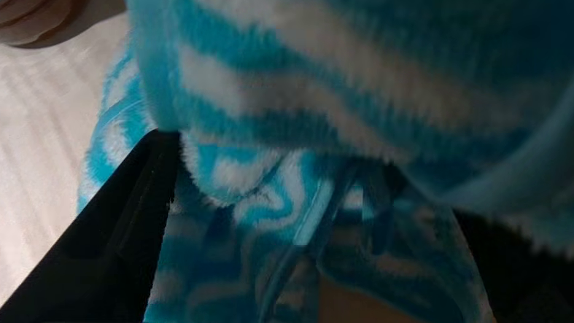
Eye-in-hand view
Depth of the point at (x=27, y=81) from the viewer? 7.2 inches
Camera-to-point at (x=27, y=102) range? 7.2 inches
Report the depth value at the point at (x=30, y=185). 7.1 inches
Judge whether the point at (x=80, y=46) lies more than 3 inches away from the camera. yes
